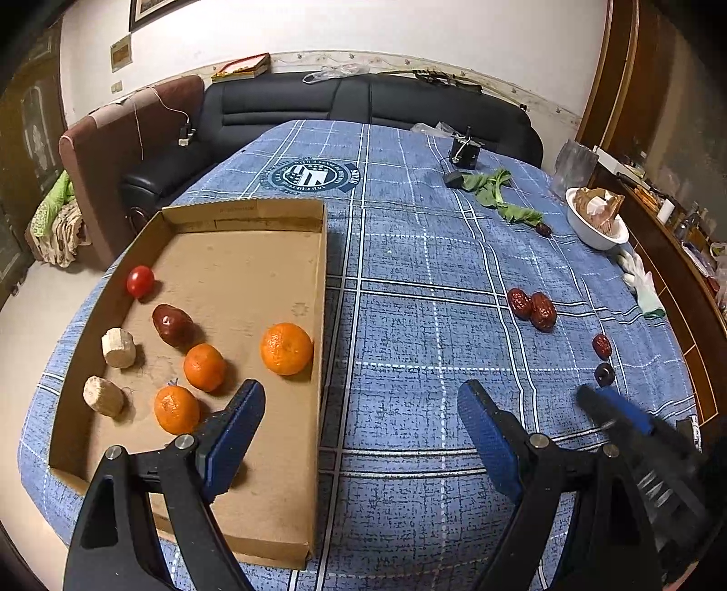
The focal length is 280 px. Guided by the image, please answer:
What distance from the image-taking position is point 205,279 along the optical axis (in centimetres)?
23.8

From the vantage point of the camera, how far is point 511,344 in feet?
0.754

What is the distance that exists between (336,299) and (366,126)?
552 mm

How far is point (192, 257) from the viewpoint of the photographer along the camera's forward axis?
25.5cm

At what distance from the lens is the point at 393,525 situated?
0.133 m

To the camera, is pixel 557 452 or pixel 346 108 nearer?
pixel 557 452

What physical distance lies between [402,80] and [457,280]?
1307 millimetres

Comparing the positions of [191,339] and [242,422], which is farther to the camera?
[191,339]

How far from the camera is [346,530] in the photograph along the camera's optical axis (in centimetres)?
12.9

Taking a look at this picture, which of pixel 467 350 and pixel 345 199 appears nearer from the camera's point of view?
pixel 467 350

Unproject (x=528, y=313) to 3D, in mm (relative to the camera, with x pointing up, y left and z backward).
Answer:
(-7, -166, -243)

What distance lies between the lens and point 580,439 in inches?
6.58

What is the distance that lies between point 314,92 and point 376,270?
1272 mm

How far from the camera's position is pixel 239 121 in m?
1.141

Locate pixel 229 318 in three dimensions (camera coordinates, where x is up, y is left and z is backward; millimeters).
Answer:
(-11, 110, -214)

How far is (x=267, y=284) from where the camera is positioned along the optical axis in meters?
0.242

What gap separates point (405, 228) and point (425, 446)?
22.7 cm

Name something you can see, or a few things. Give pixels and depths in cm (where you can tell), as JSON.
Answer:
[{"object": "cardboard tray", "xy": [246, 214], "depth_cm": 27.6}, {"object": "white bowl", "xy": [595, 227], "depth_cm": 34.8}, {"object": "single red date", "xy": [601, 346], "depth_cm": 22.3}, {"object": "cherry tomato", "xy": [140, 281], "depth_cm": 20.2}, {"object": "black sofa", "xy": [364, 105], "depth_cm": 106.2}, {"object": "white glove", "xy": [643, 284]}]
